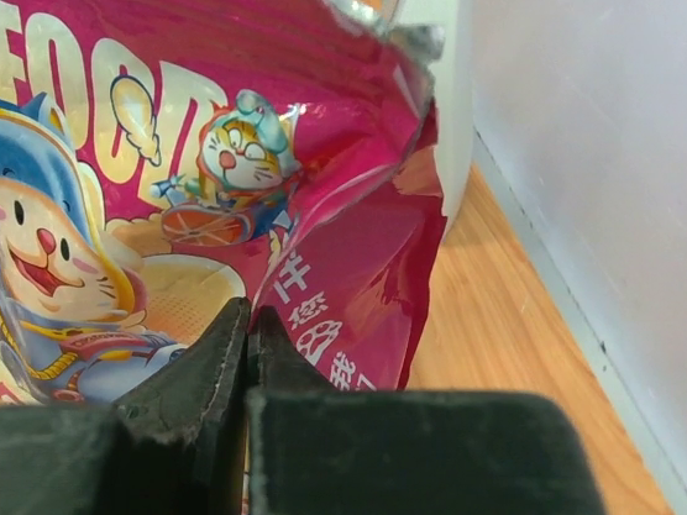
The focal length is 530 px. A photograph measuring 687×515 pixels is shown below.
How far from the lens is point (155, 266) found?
157mm

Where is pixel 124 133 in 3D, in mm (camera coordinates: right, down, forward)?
(-59, -33, 136)

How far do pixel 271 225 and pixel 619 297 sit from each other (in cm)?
31.6

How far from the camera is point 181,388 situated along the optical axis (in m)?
0.082

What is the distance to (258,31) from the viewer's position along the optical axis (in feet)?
0.380

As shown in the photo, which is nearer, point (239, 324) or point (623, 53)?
point (239, 324)

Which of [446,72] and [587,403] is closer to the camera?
[446,72]

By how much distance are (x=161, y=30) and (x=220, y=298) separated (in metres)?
0.080

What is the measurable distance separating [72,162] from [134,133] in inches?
0.96

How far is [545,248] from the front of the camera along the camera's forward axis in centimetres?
44.2

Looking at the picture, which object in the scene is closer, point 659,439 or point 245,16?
point 245,16

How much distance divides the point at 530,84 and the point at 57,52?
1.284 feet

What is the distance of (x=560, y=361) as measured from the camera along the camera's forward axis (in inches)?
15.16

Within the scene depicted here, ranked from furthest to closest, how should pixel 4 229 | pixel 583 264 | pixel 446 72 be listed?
1. pixel 583 264
2. pixel 446 72
3. pixel 4 229

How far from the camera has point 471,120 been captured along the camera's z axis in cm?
38.0

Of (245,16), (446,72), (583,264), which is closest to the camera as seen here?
(245,16)

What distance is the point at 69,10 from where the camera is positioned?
12.5 cm

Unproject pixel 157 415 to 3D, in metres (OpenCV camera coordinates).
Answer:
(-0.025, 0.022, 0.070)

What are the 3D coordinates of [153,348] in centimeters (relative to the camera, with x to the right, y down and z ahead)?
(-6.8, 3.3, 18.3)

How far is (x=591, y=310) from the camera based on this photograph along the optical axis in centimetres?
40.8

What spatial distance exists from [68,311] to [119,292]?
24 mm

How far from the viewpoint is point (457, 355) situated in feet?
1.248

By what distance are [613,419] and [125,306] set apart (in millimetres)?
324
